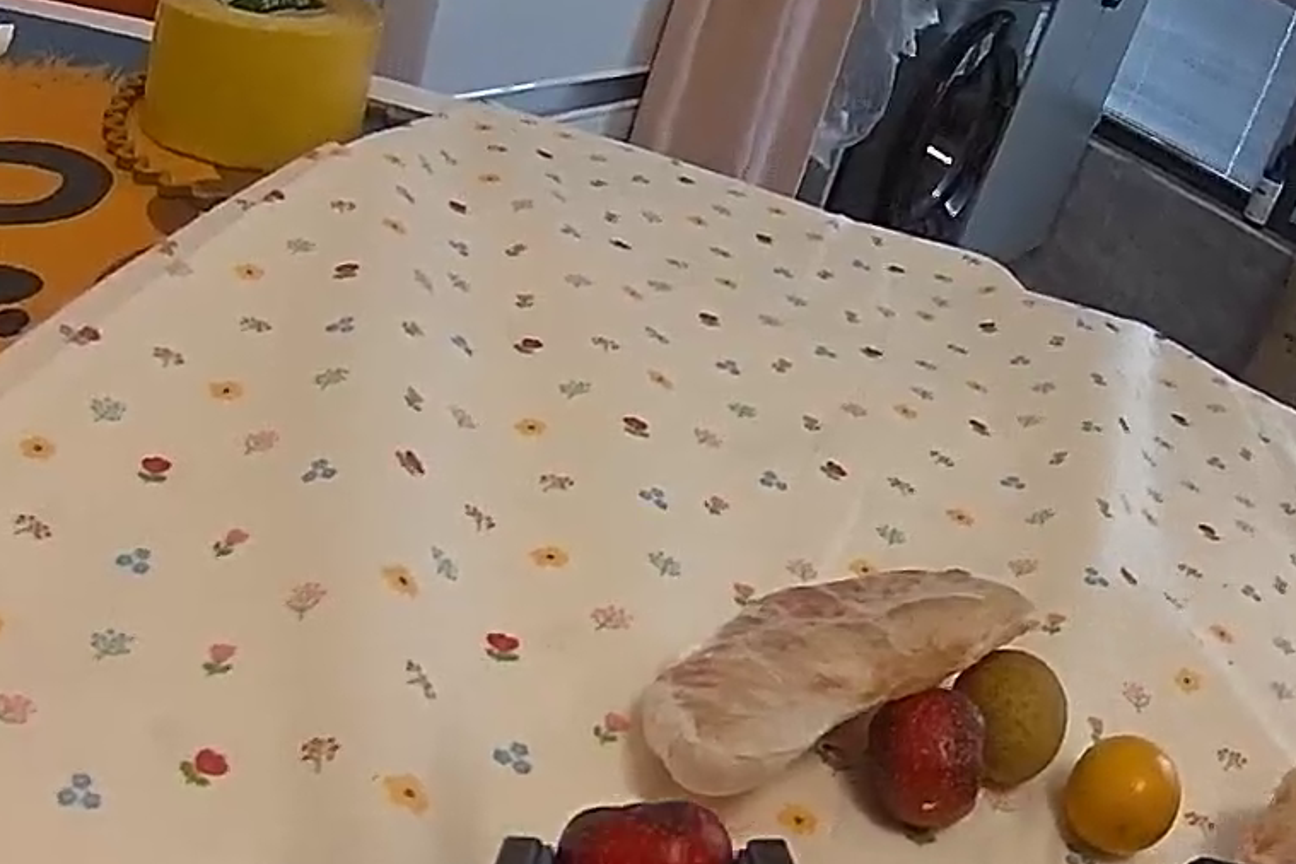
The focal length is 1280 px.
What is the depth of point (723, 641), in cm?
24.3
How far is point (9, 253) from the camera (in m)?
0.31
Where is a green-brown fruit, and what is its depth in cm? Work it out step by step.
Pixel: (1020, 695)
Edge pixels: (998, 653), (1036, 774)
Size in the image = √((1036 − 998)² + (774 − 653)²) = 127 px
Actual size ≈ 2.6 cm
Depth = focal length × actual size ÷ size in the image = 1280 × 2.6 ÷ 127 = 26.2 cm
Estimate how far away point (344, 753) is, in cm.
19.6
